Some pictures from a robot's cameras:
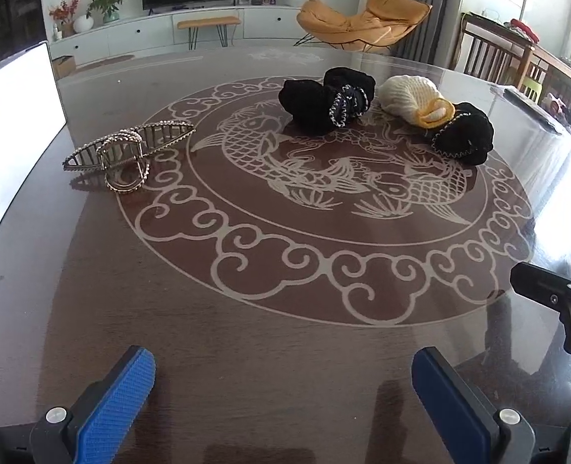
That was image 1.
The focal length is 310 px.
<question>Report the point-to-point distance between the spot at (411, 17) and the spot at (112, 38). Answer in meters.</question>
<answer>Estimated: 2.35 m.</answer>
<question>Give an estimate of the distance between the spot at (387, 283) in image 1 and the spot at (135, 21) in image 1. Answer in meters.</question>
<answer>2.83 m</answer>
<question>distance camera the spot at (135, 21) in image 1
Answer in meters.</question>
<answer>I'd estimate 1.92 m.</answer>
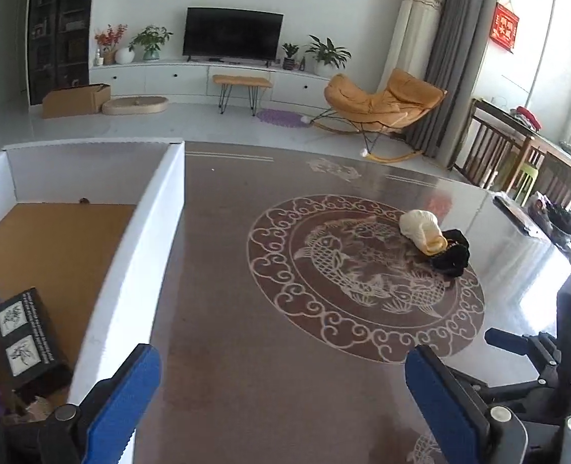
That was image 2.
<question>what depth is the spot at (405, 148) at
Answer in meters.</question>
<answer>2.62 m.</answer>
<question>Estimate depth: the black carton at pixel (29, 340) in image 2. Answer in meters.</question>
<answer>The depth is 0.18 m.</answer>
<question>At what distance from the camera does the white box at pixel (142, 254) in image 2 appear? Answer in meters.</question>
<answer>Roughly 0.23 m from the viewpoint.</answer>
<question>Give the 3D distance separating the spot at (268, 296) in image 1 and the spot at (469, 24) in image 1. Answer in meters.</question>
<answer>Estimated: 2.67 m.</answer>
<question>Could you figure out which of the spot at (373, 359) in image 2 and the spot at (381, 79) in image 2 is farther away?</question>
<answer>The spot at (381, 79) in image 2, by depth.</answer>
